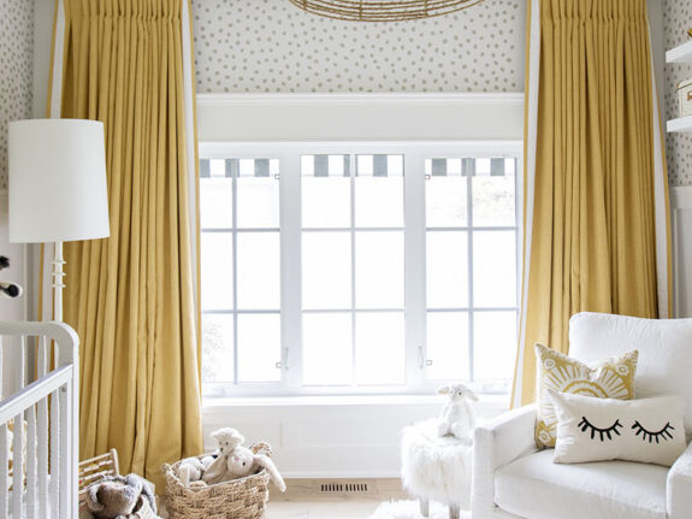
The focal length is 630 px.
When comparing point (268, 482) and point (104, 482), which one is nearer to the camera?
point (104, 482)

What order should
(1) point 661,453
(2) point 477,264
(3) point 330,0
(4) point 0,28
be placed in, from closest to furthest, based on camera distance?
1. (3) point 330,0
2. (1) point 661,453
3. (4) point 0,28
4. (2) point 477,264

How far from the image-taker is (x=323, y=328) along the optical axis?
10.6 feet

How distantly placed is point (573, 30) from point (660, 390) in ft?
5.44

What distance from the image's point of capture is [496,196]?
318 cm

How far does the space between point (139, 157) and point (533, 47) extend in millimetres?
1915

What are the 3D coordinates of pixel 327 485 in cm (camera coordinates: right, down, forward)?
(-8, 105, 308)

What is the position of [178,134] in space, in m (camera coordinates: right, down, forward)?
(-0.77, -0.58, 2.90)

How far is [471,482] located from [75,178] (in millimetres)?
1840

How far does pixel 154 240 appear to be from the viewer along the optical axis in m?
2.91

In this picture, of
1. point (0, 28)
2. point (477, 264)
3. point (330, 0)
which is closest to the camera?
point (330, 0)

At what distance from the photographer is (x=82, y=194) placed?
2.41 metres

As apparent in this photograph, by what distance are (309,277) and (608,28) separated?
1884mm

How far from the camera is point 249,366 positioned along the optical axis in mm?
3232

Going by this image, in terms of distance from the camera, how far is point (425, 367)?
3.22 meters

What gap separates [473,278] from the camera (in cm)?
320

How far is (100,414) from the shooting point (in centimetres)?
293

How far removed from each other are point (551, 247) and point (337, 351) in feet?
3.83

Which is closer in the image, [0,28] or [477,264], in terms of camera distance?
[0,28]

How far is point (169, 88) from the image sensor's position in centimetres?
288

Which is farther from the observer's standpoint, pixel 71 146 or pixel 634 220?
pixel 634 220

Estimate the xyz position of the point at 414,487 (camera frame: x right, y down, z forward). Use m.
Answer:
(0.27, 0.87, 2.51)

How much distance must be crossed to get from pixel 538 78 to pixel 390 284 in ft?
4.07
